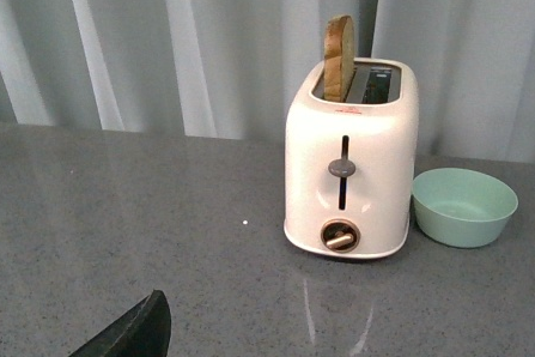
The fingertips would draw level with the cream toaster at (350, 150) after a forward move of 32 cm.
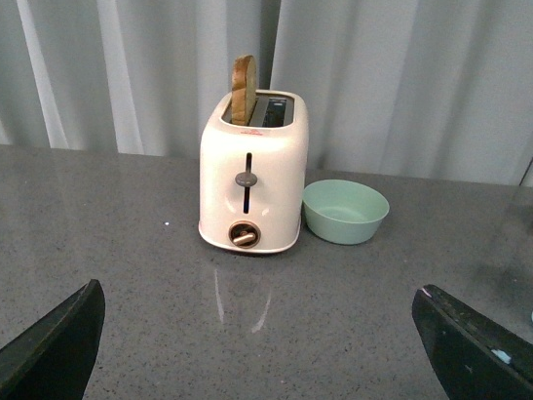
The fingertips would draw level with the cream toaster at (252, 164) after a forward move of 32 cm.
